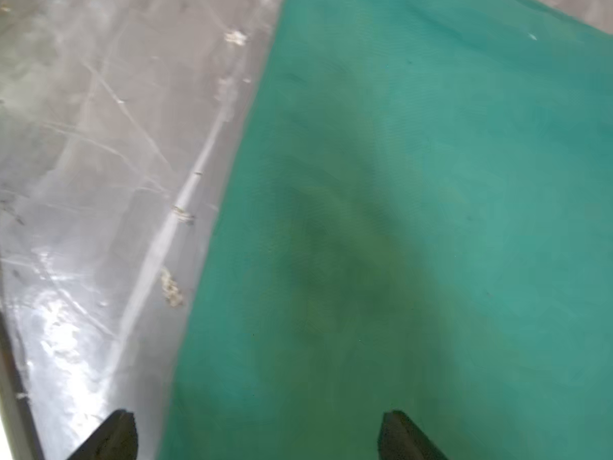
**Question:** Distance of the point at (x=10, y=426) from the lens?
**Answer:** I'd say 105 millimetres.

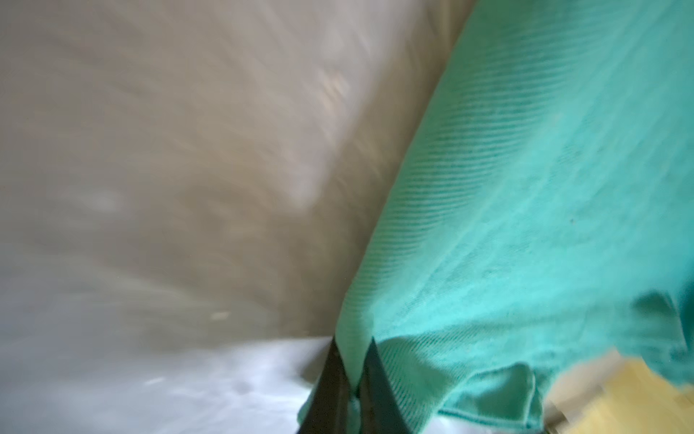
**Question:** Distance of the point at (x=307, y=89) from the lens?
**Answer:** I'd say 57 millimetres.

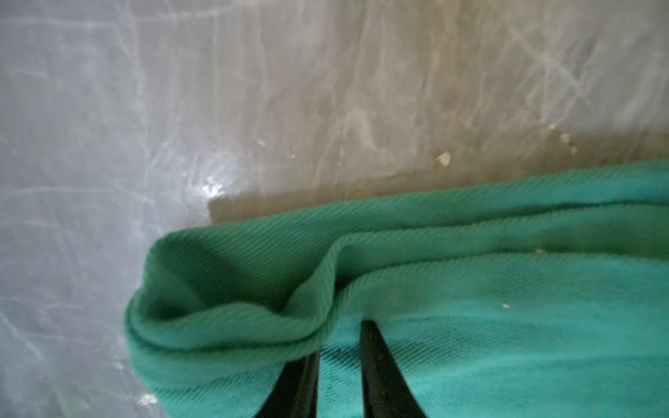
**Question:** Distance of the point at (x=604, y=251) from the lens?
**Answer:** I'd say 79 millimetres.

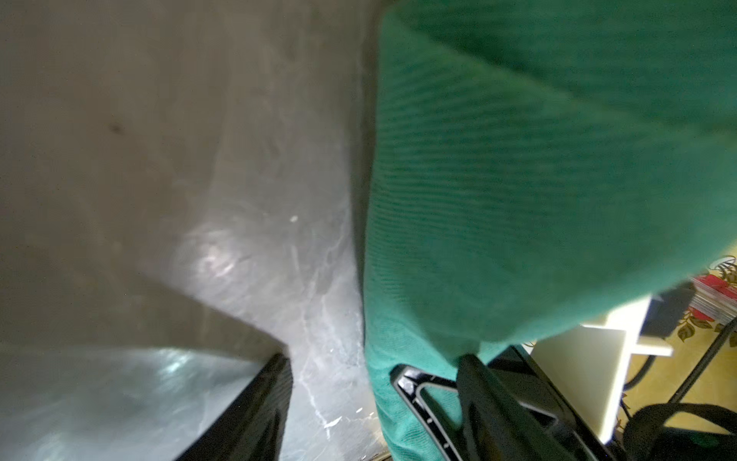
**Question:** Distance of the point at (x=159, y=84) from the lens?
**Answer:** I'd say 38 millimetres.

